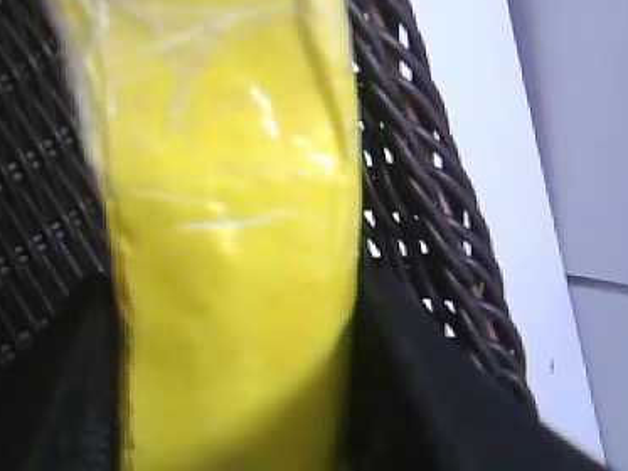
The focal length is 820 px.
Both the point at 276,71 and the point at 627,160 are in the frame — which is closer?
the point at 276,71

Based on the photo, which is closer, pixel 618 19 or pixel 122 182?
pixel 122 182

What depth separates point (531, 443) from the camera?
82 millimetres

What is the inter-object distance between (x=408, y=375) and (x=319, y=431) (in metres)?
0.019

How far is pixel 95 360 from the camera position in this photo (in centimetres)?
9.7

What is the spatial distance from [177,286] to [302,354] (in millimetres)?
18

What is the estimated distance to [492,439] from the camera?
0.082m

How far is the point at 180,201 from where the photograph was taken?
9.1 centimetres

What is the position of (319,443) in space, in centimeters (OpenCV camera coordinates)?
(0.0, 2.6, 10.7)

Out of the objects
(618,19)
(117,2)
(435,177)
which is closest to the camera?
(117,2)

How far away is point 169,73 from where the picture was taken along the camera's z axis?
0.088m

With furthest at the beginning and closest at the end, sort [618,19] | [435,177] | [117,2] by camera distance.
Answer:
[618,19]
[435,177]
[117,2]

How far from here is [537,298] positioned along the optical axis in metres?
0.516

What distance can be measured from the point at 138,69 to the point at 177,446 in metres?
0.045

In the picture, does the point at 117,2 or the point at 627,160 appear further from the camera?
the point at 627,160

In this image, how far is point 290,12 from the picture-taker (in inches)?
3.51

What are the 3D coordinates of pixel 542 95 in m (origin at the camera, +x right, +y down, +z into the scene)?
(0.135, -0.084, 0.499)

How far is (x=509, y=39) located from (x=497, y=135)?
0.057 metres

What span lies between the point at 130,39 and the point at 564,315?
1.583 feet

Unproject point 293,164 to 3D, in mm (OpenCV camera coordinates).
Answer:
(-2, -8, 93)

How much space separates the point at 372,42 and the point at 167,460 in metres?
0.202

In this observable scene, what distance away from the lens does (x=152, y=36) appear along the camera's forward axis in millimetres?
87

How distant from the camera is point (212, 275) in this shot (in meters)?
0.093
